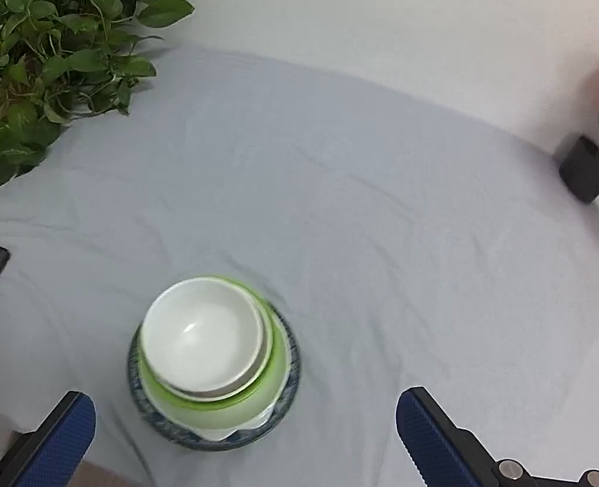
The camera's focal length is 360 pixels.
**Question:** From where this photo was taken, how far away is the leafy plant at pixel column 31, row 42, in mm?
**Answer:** The leafy plant at pixel column 31, row 42 sits about 479 millimetres away.

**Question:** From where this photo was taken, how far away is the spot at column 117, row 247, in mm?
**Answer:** The spot at column 117, row 247 sits about 489 millimetres away.

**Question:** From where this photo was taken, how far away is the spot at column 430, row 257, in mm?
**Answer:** The spot at column 430, row 257 sits about 547 millimetres away.

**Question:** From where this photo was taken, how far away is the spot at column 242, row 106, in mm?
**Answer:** The spot at column 242, row 106 sits about 698 millimetres away.

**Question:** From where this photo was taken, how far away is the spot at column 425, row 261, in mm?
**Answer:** The spot at column 425, row 261 sits about 542 millimetres away.

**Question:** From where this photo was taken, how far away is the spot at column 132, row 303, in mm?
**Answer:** The spot at column 132, row 303 sits about 441 millimetres away.

